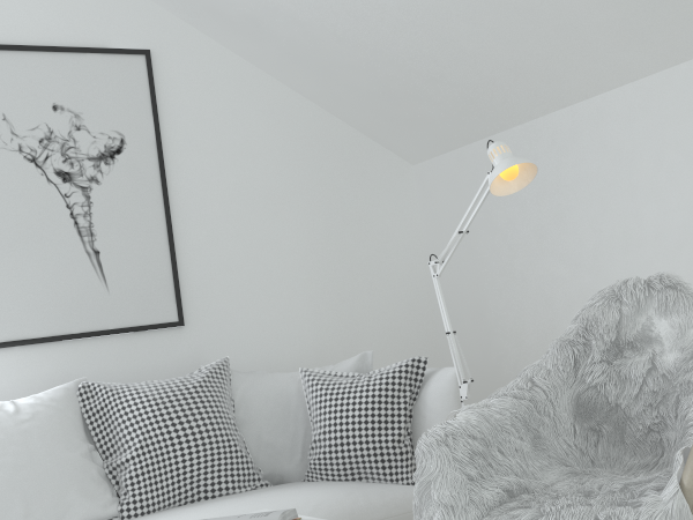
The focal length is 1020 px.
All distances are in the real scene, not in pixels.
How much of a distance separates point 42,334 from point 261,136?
1174mm

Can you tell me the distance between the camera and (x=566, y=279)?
374 cm

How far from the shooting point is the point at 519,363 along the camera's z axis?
4.02 m

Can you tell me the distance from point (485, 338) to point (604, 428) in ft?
5.22

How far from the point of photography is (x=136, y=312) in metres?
3.86

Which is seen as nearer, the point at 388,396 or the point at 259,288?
the point at 388,396

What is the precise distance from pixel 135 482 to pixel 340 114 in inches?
73.3

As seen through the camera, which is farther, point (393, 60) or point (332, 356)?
point (332, 356)

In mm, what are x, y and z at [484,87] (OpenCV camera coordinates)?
(508, -635, 3743)

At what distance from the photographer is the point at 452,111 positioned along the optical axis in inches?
157

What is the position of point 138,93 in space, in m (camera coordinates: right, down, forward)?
(-0.79, -0.64, 3.97)

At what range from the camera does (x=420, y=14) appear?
3468mm

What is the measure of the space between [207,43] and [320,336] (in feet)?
4.15

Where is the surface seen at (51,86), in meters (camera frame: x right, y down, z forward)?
(-1.07, -0.63, 3.82)

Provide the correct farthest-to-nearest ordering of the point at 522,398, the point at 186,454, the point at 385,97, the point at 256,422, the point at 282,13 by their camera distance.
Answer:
the point at 385,97 > the point at 282,13 > the point at 256,422 > the point at 186,454 > the point at 522,398

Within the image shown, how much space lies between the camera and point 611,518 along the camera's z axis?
207 centimetres

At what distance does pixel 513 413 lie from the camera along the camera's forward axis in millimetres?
2562

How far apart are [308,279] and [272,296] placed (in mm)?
182

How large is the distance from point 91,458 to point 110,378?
59cm

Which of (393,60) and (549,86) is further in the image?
(393,60)

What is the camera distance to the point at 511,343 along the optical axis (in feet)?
13.3

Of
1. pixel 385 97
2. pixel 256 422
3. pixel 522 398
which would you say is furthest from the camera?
pixel 385 97

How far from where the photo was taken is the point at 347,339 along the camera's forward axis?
4280 mm
